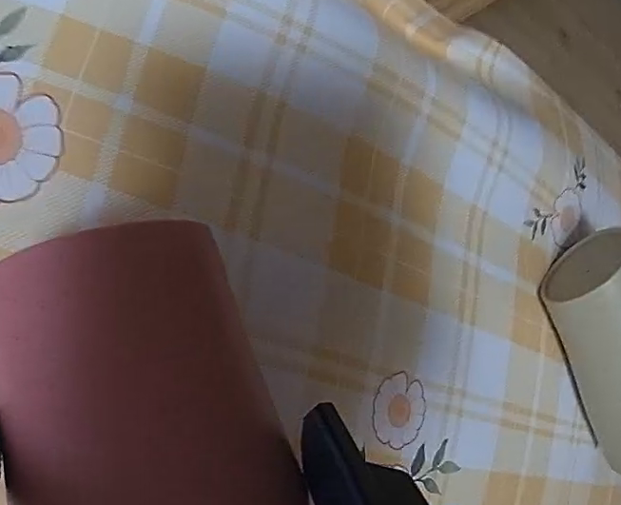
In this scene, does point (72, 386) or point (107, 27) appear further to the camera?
point (107, 27)

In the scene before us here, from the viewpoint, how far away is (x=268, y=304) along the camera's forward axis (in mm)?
176

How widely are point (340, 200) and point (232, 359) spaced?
0.348ft

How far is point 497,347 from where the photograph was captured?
0.236 m

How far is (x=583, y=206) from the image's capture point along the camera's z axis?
28.8 cm

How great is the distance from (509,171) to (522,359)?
3.18 inches

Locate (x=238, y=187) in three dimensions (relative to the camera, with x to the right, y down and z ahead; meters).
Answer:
(-0.022, -0.020, 0.176)

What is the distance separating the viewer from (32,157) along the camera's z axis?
0.142 m

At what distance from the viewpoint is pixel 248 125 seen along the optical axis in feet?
0.595

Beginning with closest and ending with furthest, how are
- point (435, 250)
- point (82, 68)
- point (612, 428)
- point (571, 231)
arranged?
point (82, 68)
point (435, 250)
point (612, 428)
point (571, 231)

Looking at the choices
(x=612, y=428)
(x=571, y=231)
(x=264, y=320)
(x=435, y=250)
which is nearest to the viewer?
(x=264, y=320)

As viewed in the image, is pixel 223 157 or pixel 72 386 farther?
pixel 223 157

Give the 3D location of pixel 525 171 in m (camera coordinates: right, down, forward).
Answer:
(0.101, -0.036, 0.256)

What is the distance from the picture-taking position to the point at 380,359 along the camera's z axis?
0.649 feet

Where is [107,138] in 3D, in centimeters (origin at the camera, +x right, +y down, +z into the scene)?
(-5.6, -3.3, 15.5)

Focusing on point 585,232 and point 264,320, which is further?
point 585,232

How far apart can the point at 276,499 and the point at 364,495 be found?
0.016m

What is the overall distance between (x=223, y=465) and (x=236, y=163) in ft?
0.358

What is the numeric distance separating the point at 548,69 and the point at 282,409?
0.972 feet

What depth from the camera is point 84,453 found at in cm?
8.2

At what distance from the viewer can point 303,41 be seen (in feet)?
0.640

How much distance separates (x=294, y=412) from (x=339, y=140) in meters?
0.091

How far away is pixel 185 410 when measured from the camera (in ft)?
0.291
